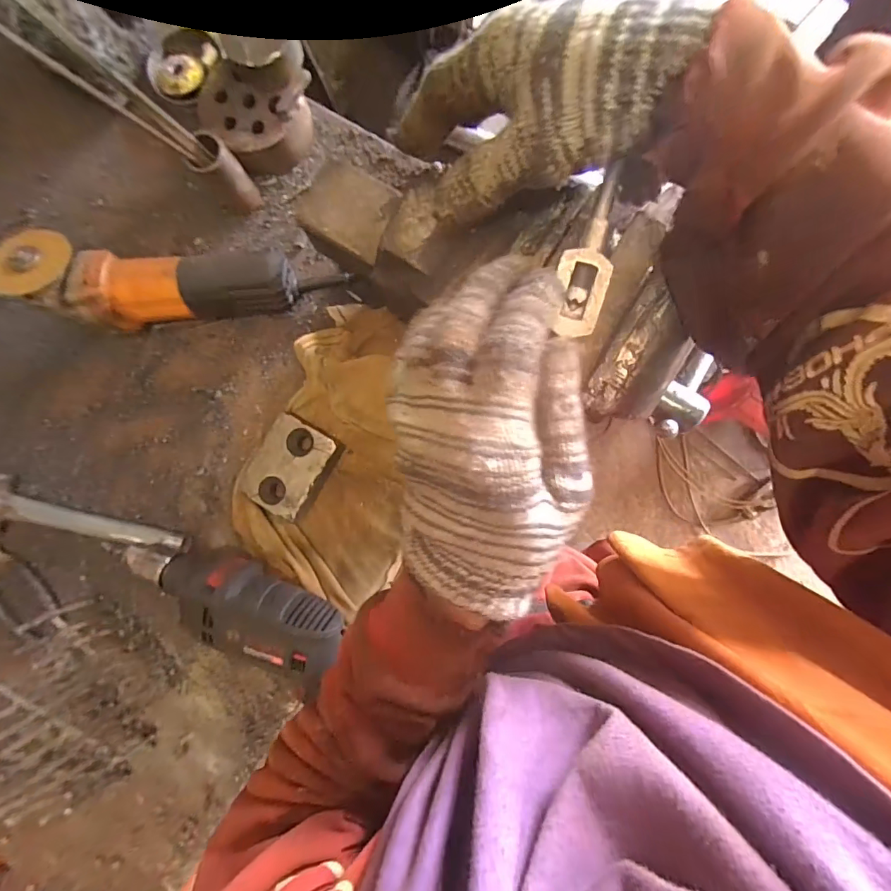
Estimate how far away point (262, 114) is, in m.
0.45
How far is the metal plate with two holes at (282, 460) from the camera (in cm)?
48.4
